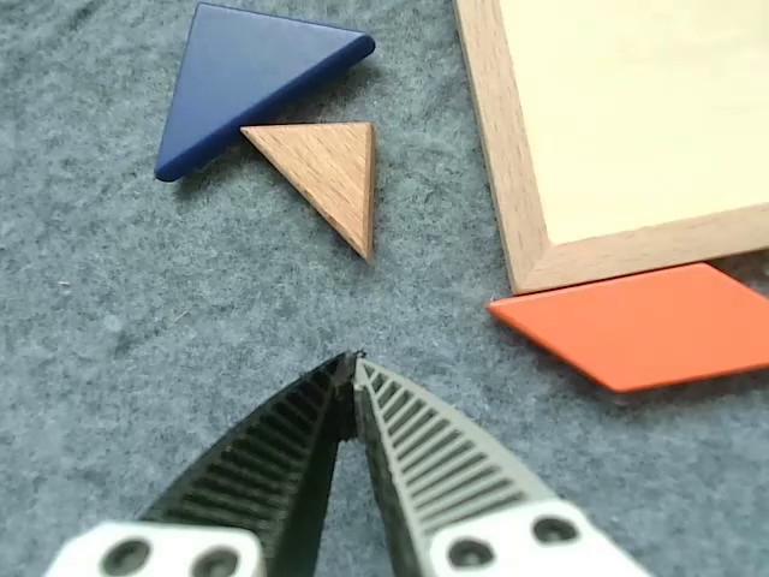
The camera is 13.6 cm above the tabletop.
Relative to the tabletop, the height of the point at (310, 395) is 2.3 cm.
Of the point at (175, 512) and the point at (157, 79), the point at (157, 79) is lower.
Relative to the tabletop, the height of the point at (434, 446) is 3.8 cm.
